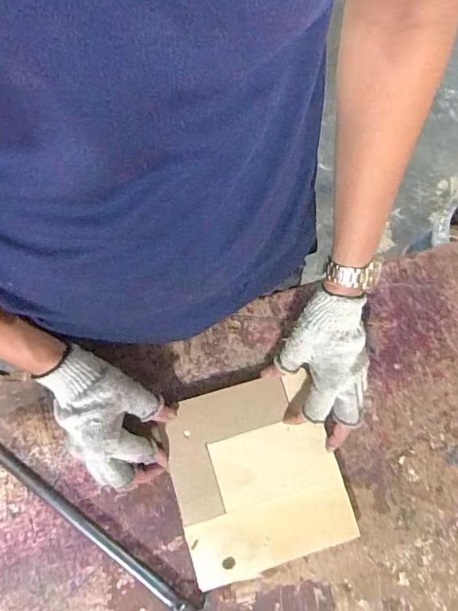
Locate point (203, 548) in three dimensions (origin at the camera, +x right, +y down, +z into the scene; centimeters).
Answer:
(-2.6, 25.1, 49.4)

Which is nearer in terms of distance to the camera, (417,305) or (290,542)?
(290,542)

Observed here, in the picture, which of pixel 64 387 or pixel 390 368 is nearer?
pixel 64 387

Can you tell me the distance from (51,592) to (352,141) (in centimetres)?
52.9

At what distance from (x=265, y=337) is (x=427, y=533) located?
27.9 cm

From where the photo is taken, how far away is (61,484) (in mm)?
513

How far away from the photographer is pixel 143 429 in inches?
20.70

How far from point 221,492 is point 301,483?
0.289 feet

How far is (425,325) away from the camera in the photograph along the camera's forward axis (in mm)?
579

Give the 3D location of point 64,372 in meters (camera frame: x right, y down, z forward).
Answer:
(-0.158, 0.065, 0.458)

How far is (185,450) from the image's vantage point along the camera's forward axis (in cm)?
51.5

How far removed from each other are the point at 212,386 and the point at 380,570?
268 mm

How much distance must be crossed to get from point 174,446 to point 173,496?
0.055 m

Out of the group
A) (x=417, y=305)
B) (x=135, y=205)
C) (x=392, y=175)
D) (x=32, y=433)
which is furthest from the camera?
(x=417, y=305)

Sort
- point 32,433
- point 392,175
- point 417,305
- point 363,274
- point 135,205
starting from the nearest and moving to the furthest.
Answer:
point 135,205
point 392,175
point 363,274
point 32,433
point 417,305

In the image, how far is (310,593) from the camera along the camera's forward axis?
1.667 ft

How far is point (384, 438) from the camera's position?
547mm

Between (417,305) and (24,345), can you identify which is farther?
(417,305)

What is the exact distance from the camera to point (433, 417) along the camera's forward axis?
1.822 ft

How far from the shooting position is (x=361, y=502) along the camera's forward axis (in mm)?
530

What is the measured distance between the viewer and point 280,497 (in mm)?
515

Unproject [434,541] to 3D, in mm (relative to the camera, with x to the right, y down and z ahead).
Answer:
(225, 259, 524)

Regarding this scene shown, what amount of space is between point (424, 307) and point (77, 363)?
40.8 cm
